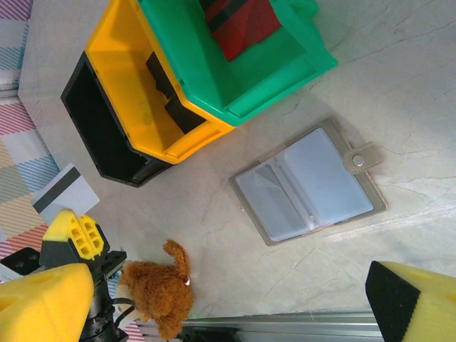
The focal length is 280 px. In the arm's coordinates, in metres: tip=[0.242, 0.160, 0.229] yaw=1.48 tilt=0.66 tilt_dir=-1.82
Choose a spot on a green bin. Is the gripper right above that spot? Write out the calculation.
Green bin: pixel (235, 89)
Where the gripper would land: (371, 143)
Error right in the picture ~ -0.139 m
Error up in the picture ~ 0.042 m
Picture right, in the arm's axes = (cos(yaw), sin(yaw)) = (cos(1.48), sin(1.48)) = (0.091, 0.996)
Picture up, in the arm's axes = (-sin(yaw), cos(yaw)) = (-0.996, 0.091)
Move = error right * picture right + error up * picture up = -0.139 * (0.091, 0.996) + 0.042 * (-0.996, 0.091) = (-0.054, -0.135) m
New position = tip + move = (0.242, 0.160) + (-0.054, -0.135) = (0.188, 0.025) m
Length of the move = sqrt((-0.054)**2 + (-0.135)**2) = 0.145 m
Lined up (within 0.02 m)? 0.145 >= 0.02, so no
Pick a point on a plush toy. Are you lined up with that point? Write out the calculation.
Plush toy: pixel (159, 288)
Where the gripper would land: (371, 143)
Error right in the picture ~ -0.279 m
Error up in the picture ~ -0.289 m
Picture right, in the arm's axes = (cos(yaw), sin(yaw)) = (cos(1.48), sin(1.48)) = (0.091, 0.996)
Picture up, in the arm's axes = (-sin(yaw), cos(yaw)) = (-0.996, 0.091)
Move = error right * picture right + error up * picture up = -0.279 * (0.091, 0.996) + (-0.289) * (-0.996, 0.091) = (0.262, -0.304) m
New position = tip + move = (0.242, 0.160) + (0.262, -0.304) = (0.504, -0.144) m
Length of the move = sqrt(0.262**2 + (-0.304)**2) = 0.401 m
Lined up (within 0.02 m)? 0.401 >= 0.02, so no
